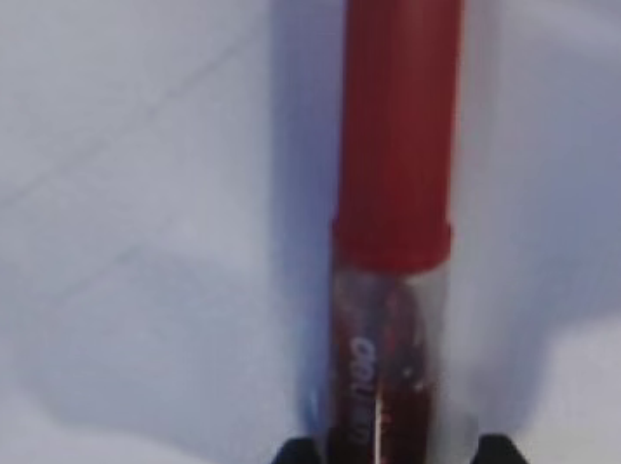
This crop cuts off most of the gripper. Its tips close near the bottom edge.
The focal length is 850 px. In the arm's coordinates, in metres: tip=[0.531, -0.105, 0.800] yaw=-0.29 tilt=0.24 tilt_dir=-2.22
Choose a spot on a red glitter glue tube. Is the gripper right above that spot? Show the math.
Red glitter glue tube: pixel (387, 336)
Where the gripper would land: (390, 463)
Offset right in the picture ≈ 0.000 m
Offset up in the picture ≈ 0.027 m
Picture right, in the arm's axes = (cos(yaw), sin(yaw)) = (cos(-0.29), sin(-0.29)) = (0.958, -0.286)
Picture up, in the arm's axes = (-sin(yaw), cos(yaw)) = (0.286, 0.958)
Move = offset right × picture right + offset up × picture up = 0.000 × (0.958, -0.286) + 0.027 × (0.286, 0.958) = (0.008, 0.026) m
Goal = tip + move = (0.531, -0.105) + (0.008, 0.026) = (0.539, -0.079) m
Length of the move = √(0.008² + 0.026²) = 0.027 m
Lined up (within 0.02 m)? 0.027 ≥ 0.02, so no
